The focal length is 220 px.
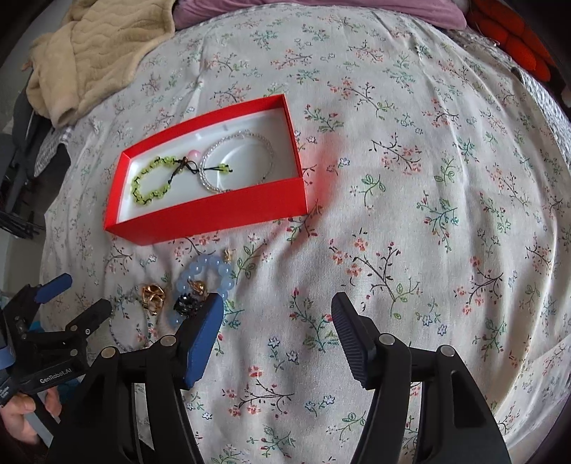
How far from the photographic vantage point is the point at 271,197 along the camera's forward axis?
0.152 m

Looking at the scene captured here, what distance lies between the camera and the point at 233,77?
0.835 feet

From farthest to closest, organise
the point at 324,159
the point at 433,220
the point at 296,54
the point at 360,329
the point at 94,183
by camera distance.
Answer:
1. the point at 94,183
2. the point at 296,54
3. the point at 324,159
4. the point at 433,220
5. the point at 360,329

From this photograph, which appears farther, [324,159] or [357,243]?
[324,159]

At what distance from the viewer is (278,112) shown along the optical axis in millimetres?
172

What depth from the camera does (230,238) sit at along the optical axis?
0.192 meters

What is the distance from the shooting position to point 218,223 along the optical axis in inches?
7.19

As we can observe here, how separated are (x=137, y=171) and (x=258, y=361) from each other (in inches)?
8.67

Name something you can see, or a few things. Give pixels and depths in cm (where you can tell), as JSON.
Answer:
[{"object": "clear bead bracelet", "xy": [237, 161]}, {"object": "green bead bracelet", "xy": [151, 181]}, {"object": "red box", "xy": [213, 213], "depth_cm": 16.4}, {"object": "beige blanket", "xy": [89, 53]}, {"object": "pale blue bead bracelet", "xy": [203, 282]}, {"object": "purple pillow", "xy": [380, 5]}]

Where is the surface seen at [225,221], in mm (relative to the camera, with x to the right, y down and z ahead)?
(-46, -17, 181)

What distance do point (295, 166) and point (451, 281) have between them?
16.2cm

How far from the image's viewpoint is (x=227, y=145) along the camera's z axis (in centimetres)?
18.0

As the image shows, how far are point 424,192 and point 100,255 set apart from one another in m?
0.376

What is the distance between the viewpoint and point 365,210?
0.174 metres

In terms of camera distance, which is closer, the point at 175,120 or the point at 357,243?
the point at 357,243

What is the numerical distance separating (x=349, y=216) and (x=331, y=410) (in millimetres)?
161

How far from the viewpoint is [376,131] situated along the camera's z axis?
192 mm

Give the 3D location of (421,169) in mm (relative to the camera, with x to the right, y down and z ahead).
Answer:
(138, -70, 172)
